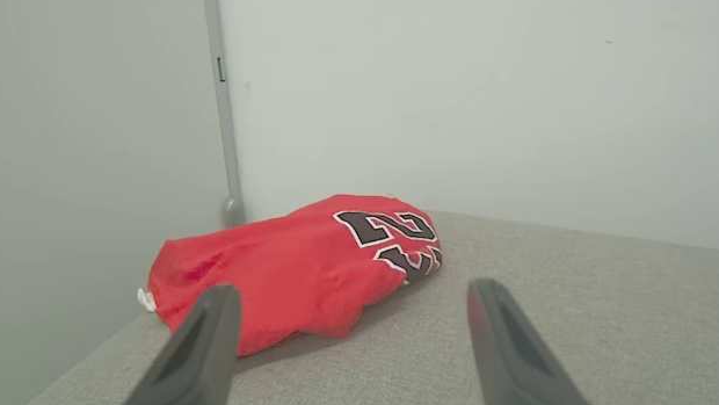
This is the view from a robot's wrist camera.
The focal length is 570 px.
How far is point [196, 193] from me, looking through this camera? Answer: ~34.2 in.
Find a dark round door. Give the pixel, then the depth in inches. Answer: No dark round door in view.
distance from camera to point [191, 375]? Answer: ~3.2 in.
